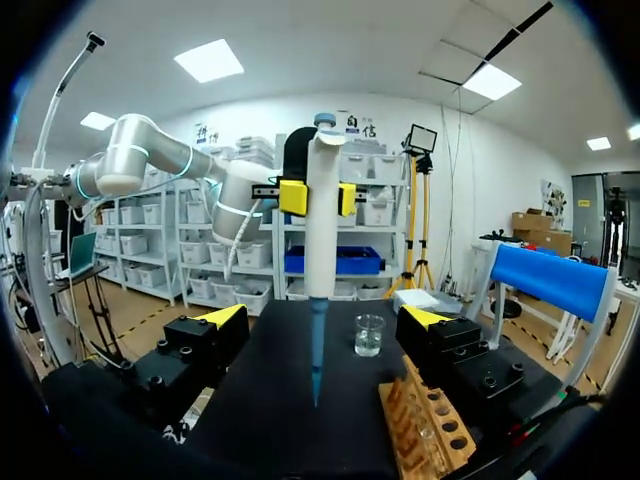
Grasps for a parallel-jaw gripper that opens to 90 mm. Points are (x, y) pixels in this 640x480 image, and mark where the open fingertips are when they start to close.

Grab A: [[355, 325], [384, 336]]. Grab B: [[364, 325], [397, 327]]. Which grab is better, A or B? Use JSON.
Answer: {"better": "A", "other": "finger_hits_object"}

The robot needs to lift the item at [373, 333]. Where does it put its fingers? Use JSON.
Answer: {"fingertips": [[350, 330], [387, 333]]}

